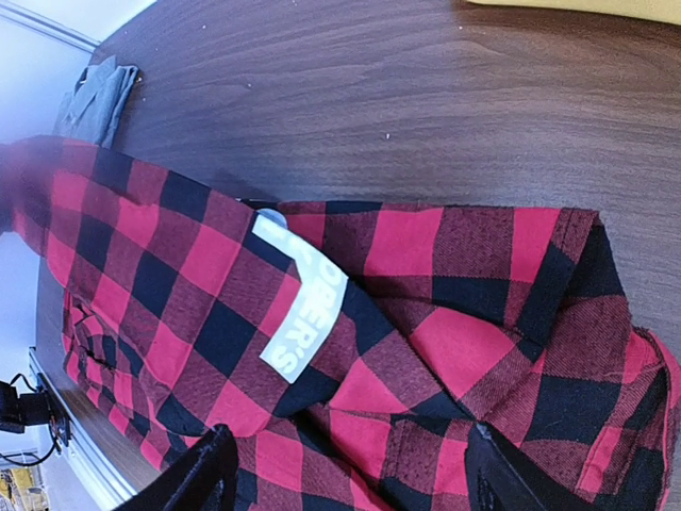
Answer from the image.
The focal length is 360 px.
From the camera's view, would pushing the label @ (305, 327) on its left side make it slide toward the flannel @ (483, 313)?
yes
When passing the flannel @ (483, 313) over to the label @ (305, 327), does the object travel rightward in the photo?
no
